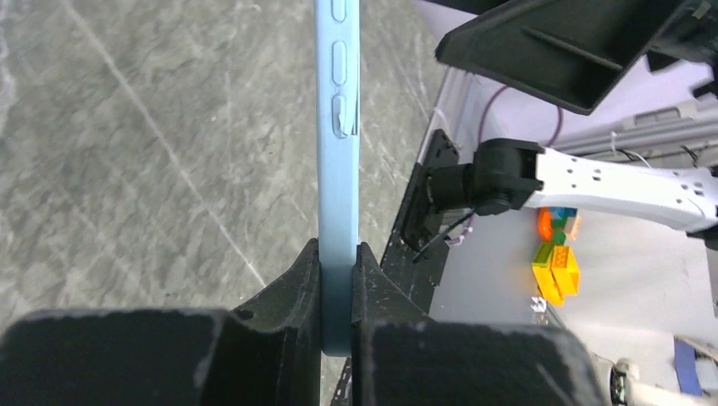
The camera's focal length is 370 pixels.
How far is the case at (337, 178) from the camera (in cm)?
10.8
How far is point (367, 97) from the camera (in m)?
0.465
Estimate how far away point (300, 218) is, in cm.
36.9
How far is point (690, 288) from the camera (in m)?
1.403
